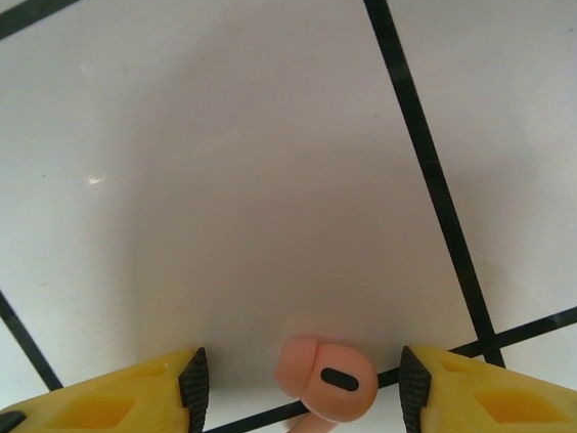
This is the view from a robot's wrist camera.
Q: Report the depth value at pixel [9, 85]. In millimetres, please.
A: 79 mm
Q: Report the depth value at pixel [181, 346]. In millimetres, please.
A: 93 mm
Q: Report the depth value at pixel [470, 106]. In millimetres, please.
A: 77 mm
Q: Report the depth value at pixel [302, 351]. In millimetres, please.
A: 88 mm
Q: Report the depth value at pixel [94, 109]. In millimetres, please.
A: 80 mm
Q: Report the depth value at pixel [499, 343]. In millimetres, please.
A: 90 mm
